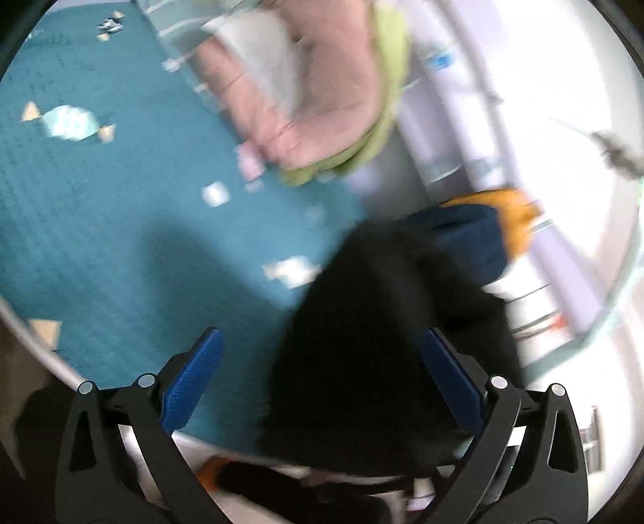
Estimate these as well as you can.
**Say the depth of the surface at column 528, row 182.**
109.1 centimetres

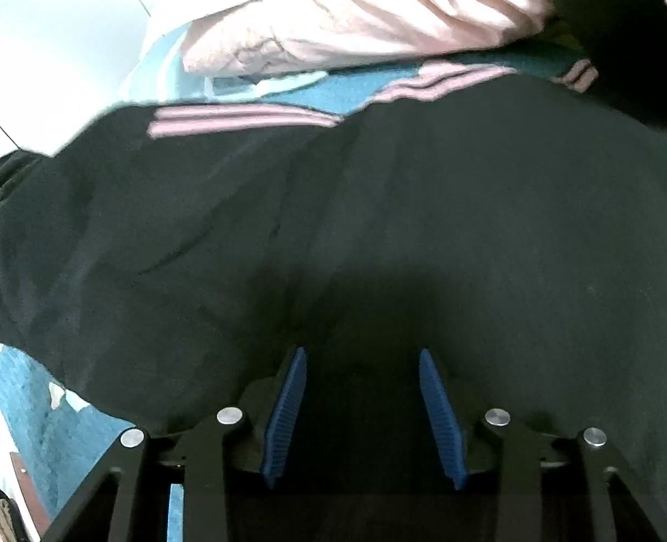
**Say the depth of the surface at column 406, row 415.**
10.5 centimetres

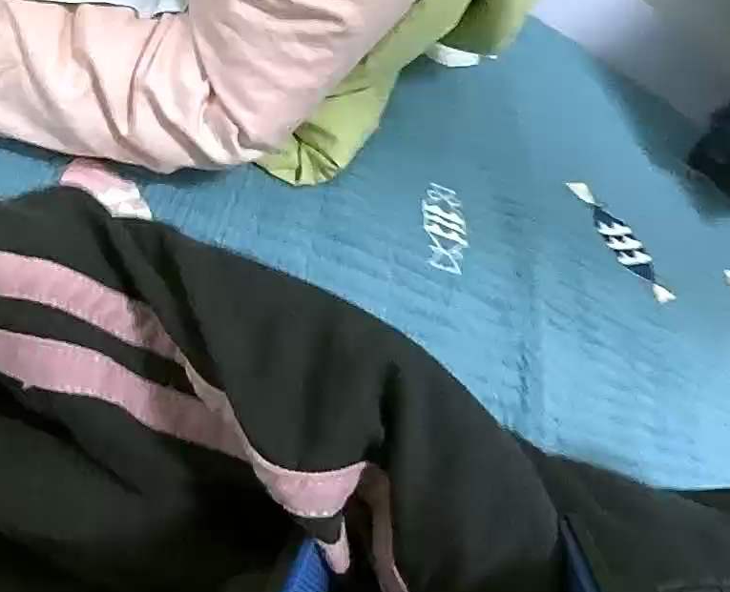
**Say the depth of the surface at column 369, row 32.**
36.3 centimetres

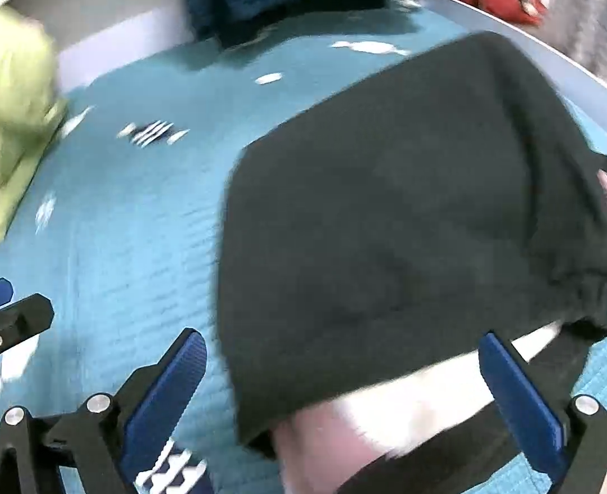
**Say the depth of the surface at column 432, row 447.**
15.0 centimetres

